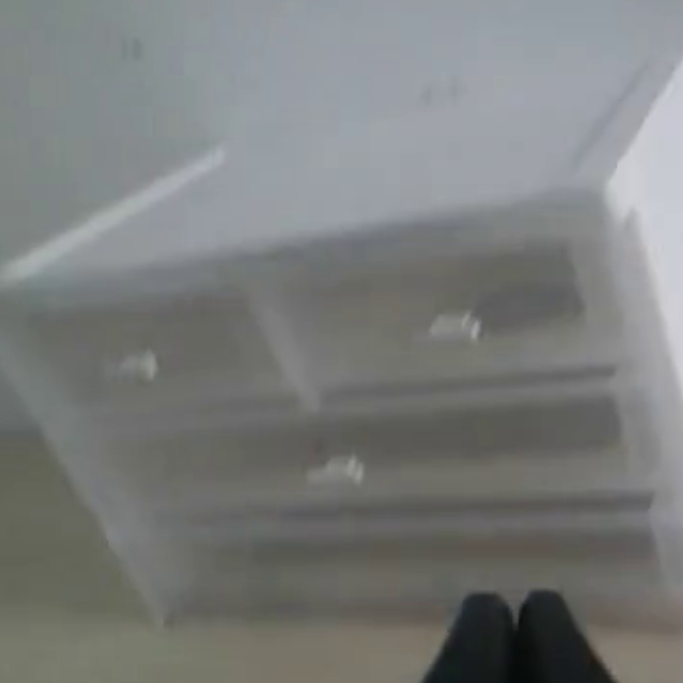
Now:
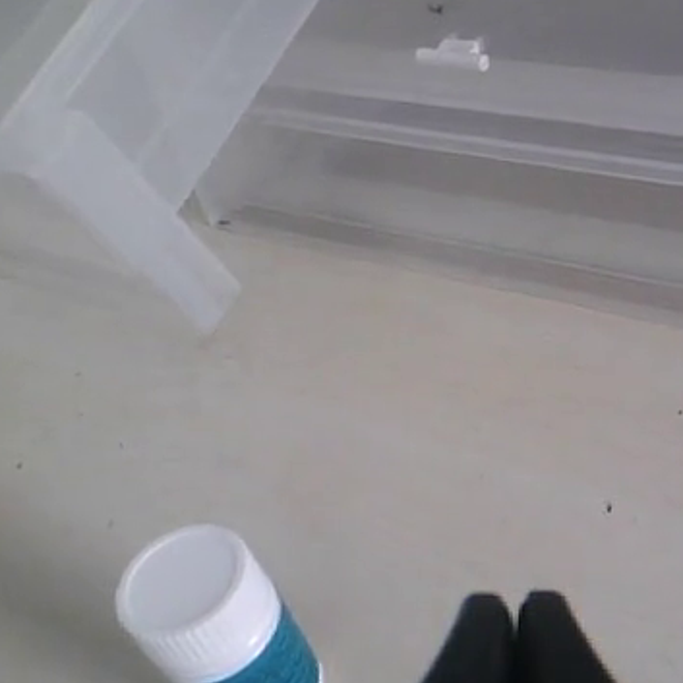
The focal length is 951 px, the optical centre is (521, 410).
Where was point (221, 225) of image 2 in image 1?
[168, 623]
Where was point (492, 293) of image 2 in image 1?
[398, 639]
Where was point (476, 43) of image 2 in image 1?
[352, 459]
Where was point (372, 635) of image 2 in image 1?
out of view
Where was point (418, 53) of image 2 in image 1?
[308, 475]
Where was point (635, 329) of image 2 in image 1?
hidden
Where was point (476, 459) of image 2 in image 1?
out of view
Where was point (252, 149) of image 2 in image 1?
[187, 561]
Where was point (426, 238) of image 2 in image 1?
[339, 604]
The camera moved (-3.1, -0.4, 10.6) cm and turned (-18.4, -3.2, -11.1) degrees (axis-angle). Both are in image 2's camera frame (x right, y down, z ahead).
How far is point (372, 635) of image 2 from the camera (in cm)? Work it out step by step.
In image 1: out of view, so can't triangulate
Depth by eye ≈ 31.7 cm
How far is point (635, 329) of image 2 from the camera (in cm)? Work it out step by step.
In image 1: hidden, so can't triangulate
Depth by eye ≈ 40.3 cm
